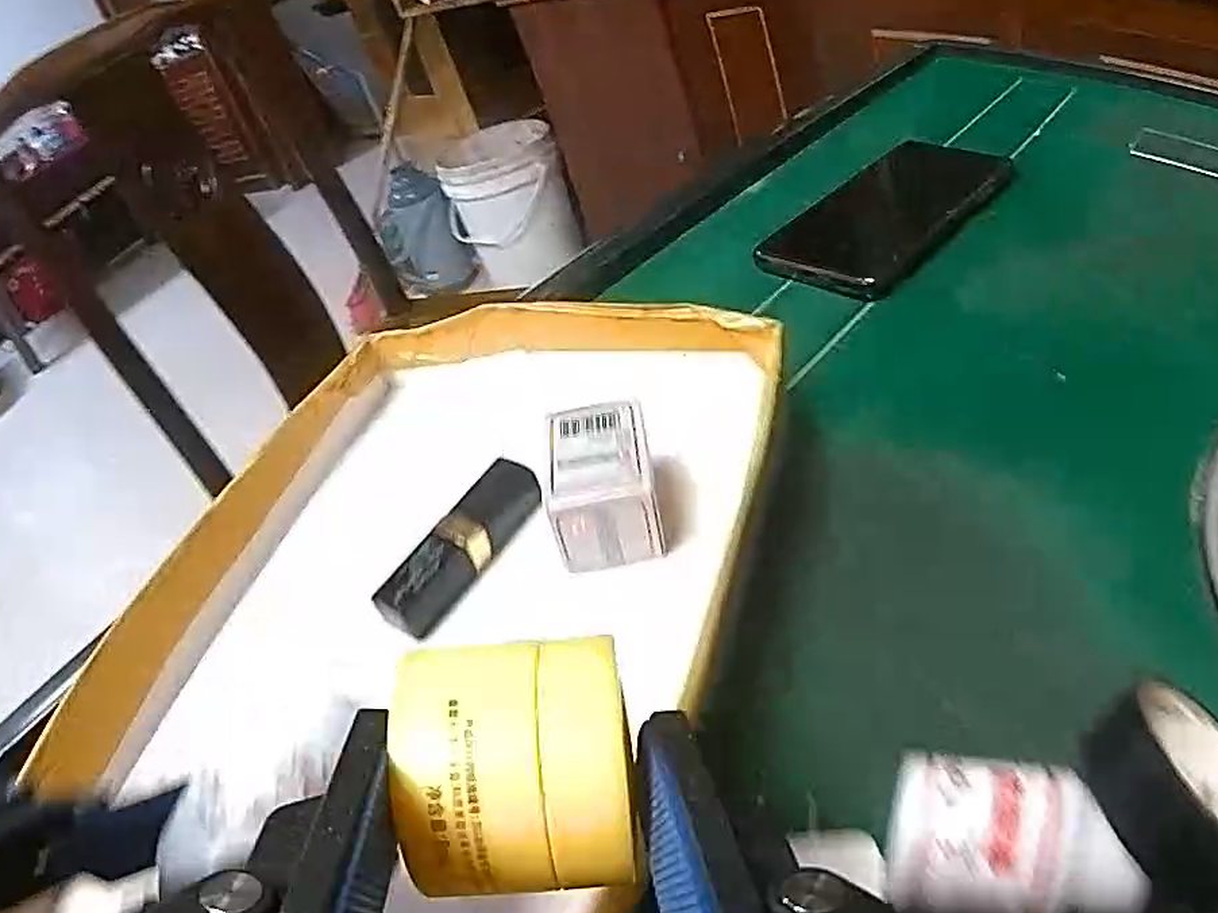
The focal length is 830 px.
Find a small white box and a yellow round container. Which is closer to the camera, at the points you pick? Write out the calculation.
Small white box: at (608, 486), depth ~ 25.4 cm
Yellow round container: at (513, 784), depth ~ 10.7 cm
Depths: 10.7 < 25.4
Closer to the camera: yellow round container
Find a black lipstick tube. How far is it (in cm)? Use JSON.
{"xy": [459, 547], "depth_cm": 27.7}
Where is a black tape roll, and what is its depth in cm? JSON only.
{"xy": [1175, 797], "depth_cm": 12.1}
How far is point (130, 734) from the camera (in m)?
0.264
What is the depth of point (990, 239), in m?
0.344
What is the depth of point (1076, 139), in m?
0.389
